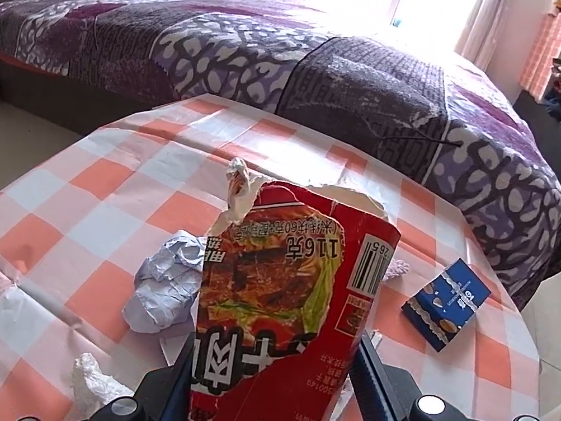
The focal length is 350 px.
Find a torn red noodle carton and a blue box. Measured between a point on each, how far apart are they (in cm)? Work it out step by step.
Torn red noodle carton: at (295, 262), depth ≈ 8.6 cm
Blue box: at (451, 300), depth ≈ 29.9 cm
Gap in the image plane ≈ 16.6 cm
Depth gap = 29.9 − 8.6 = 21.3 cm
Total distance = √(gap in the image plane² + depth gap²) = √(16.6² + 21.3²) = 27.0 cm
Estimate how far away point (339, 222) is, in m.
0.090
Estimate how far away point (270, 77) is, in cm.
50.9
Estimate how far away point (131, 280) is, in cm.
25.9
